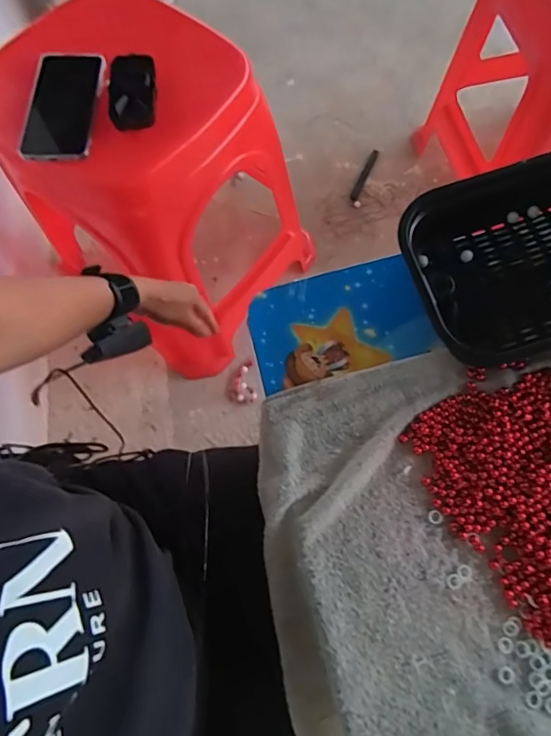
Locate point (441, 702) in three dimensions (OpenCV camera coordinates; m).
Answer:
(0.132, 0.260, 0.392)

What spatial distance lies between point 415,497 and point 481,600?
3.78 inches

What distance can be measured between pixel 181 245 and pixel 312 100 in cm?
79.6

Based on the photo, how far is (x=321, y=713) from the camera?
1.462 ft

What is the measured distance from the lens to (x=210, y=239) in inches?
46.94

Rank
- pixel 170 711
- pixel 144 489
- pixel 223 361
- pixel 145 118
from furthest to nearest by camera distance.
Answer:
pixel 223 361
pixel 145 118
pixel 144 489
pixel 170 711

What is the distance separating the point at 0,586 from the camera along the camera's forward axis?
22.4cm

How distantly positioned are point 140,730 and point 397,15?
1.582 m

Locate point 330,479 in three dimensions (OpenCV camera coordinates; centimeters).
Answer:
(5.2, 9.8, 45.1)

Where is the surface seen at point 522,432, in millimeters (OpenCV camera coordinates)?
(224, 57, 429)

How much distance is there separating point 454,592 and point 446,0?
4.812 ft

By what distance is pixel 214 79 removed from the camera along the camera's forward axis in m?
0.640

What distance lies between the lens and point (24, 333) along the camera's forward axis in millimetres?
433

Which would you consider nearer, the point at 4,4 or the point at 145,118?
the point at 145,118

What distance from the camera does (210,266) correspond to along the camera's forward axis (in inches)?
45.26

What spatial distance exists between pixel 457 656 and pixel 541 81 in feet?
2.531

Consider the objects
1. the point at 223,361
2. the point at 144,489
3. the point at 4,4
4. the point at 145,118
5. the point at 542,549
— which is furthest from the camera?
the point at 4,4

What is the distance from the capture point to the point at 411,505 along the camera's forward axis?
43.6cm

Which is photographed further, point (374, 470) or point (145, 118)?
point (145, 118)

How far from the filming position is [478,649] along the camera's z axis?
396 mm

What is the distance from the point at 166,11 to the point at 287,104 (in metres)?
0.612

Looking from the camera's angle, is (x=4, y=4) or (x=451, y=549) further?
(x=4, y=4)

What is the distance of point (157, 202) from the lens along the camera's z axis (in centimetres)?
64.0
